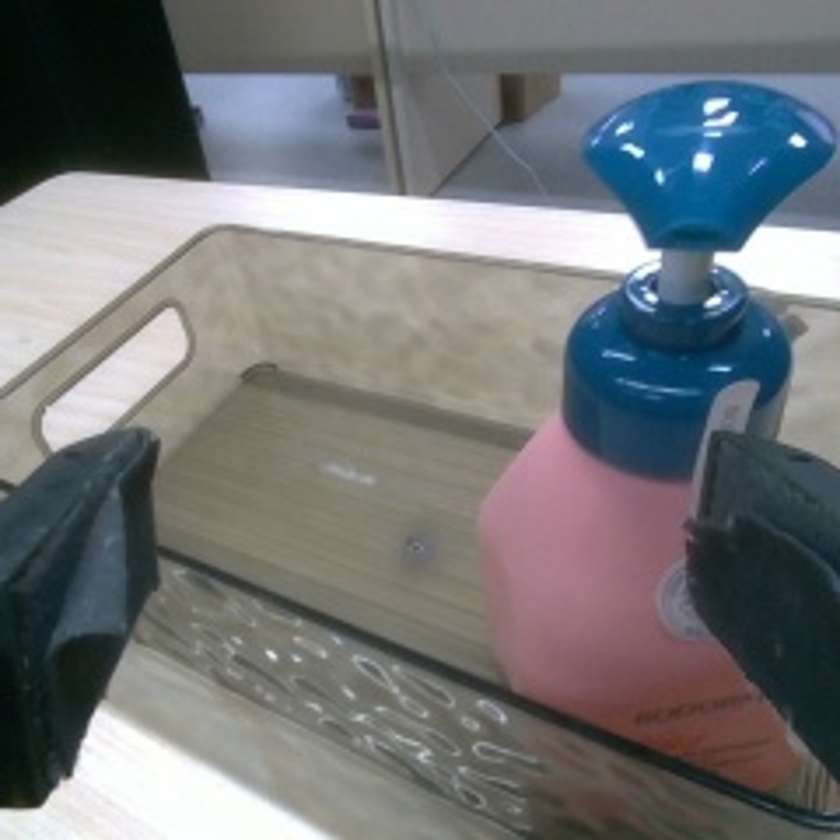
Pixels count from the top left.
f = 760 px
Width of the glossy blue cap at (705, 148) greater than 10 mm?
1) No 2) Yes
2

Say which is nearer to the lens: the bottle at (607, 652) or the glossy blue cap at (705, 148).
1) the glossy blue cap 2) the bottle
1

